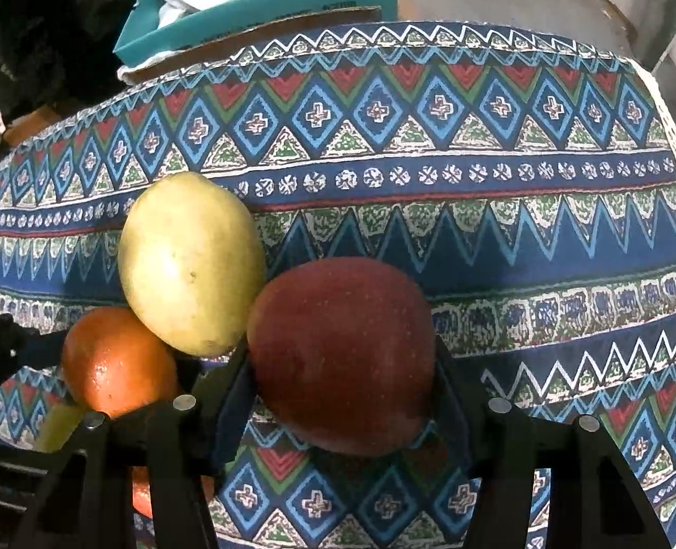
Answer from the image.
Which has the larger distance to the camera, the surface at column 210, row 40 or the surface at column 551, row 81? The surface at column 210, row 40
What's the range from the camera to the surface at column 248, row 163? 170mm
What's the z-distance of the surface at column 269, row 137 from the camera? 171mm
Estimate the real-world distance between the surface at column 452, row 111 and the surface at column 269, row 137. 105mm
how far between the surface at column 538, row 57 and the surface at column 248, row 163 195mm
